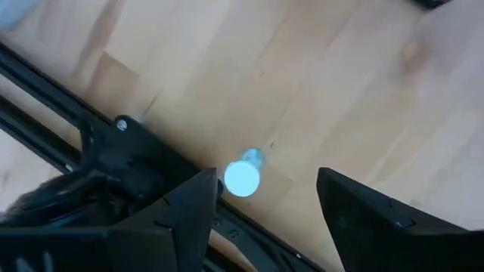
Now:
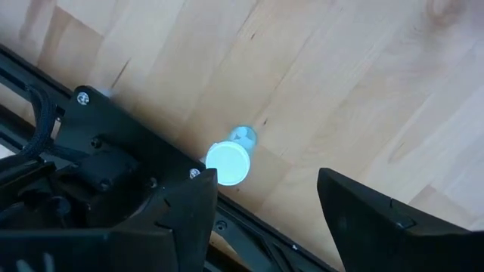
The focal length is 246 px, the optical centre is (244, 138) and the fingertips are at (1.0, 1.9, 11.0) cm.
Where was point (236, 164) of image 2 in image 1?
[248, 179]
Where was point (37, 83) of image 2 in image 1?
[84, 113]
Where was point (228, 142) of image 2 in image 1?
[242, 161]
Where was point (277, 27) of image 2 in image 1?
[281, 66]
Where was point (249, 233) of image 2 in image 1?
[258, 242]
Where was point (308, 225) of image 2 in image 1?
[310, 235]
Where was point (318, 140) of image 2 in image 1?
[316, 160]
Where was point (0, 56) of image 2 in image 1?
[56, 90]
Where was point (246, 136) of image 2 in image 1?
[255, 156]
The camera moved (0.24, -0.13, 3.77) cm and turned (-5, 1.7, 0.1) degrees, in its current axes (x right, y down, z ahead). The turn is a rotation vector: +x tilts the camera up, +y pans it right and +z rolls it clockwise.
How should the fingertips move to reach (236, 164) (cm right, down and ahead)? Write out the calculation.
Same point in image 1: (248, 179)
Lens distortion: small
Without the rotation = (248, 179) rotated by (5, -1.7, -0.1) degrees = (241, 157)
Disparity in y = 157 - 164 = -7 px, too small to triangulate
Depth ~ 14.8 cm
Right of the camera = (x - centre x) * depth / focal length = (236 - 244) * 14.8 / 246 = -0.5 cm
Down from the camera = (y - centre y) * depth / focal length = (164 - 138) * 14.8 / 246 = 1.6 cm
From the fingertips = (right, down, depth) - fingertips = (-0.5, 1.6, 14.8) - (1.0, 1.9, 11.0) = (-1.5, -0.3, 3.8) cm
Between the fingers? no
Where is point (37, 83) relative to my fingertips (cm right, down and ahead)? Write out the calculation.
Same point in image 1: (84, 113)
Lens distortion: small
Without the rotation = (84, 113) rotated by (5, -1.7, -0.1) degrees = (71, 91)
Disparity in x = 71 - 37 = 34 px
Pixels from centre = 71 - 244 = -173 px
Depth = (focal length * move right - pixels from centre * move ahead) / disparity = (246 * 0.24 - (-173) * 3.77) / 34 = (59.04 - (-652.21)) / 34 = 711.25 / 34 = 20.9 cm
Right of the camera ~ -17.9 cm
Down from the camera ~ -4.7 cm
From the fingertips = (right, down, depth) - fingertips = (-17.9, -4.7, 20.9) - (1.0, 1.9, 11.0) = (-18.9, -6.6, 9.9) cm
Between the fingers? no
